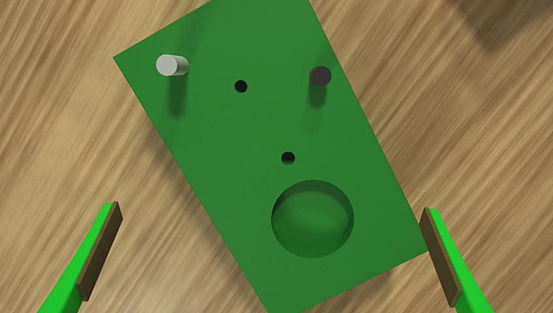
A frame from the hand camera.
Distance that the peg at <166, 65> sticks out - 2.2 centimetres
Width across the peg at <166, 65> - 0.8 centimetres
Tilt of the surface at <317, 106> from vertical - 90°
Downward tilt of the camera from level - 78°
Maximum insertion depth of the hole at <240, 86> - 0.9 centimetres
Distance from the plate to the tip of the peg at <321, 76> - 1.2 centimetres
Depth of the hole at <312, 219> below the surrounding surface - 1.0 centimetres
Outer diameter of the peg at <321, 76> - 0.8 centimetres
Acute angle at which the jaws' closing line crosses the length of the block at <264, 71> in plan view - 60°
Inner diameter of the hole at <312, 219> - 4.0 centimetres
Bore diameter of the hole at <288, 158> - 0.7 centimetres
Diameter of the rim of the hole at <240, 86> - 0.6 centimetres
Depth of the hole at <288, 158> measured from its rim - 0.9 centimetres
